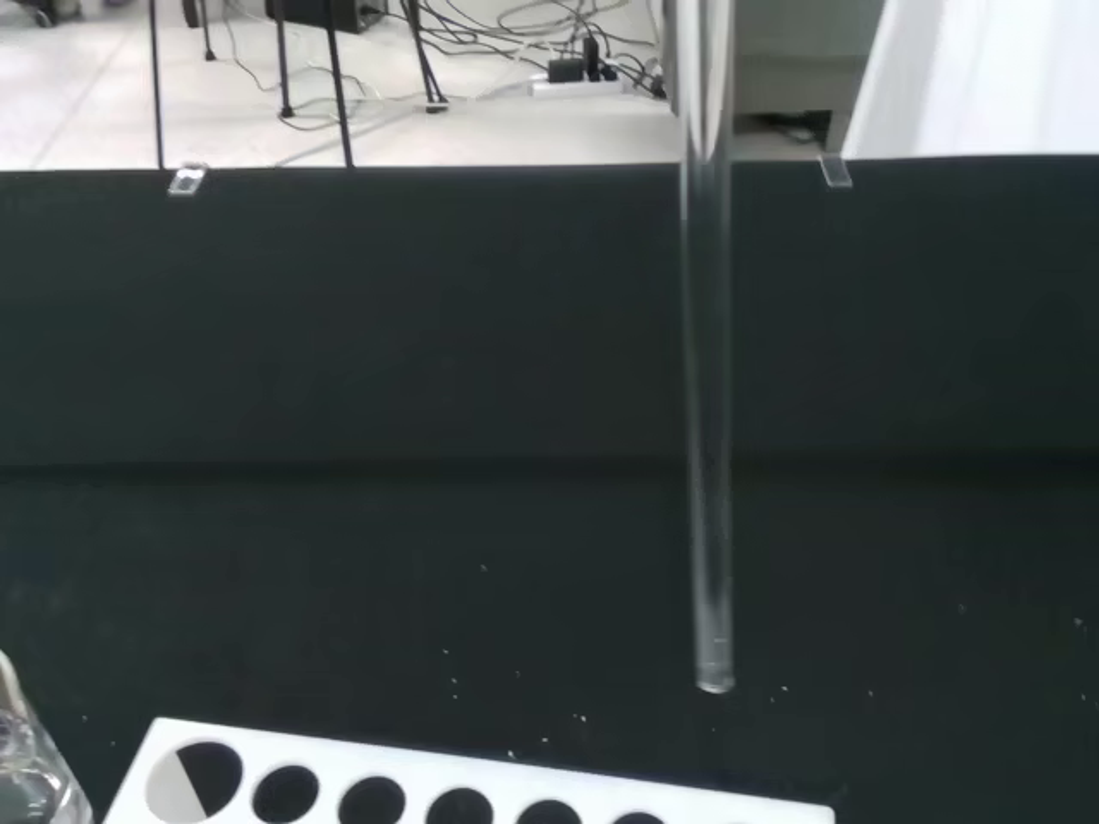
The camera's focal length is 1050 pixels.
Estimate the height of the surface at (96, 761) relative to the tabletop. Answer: 0.0 cm
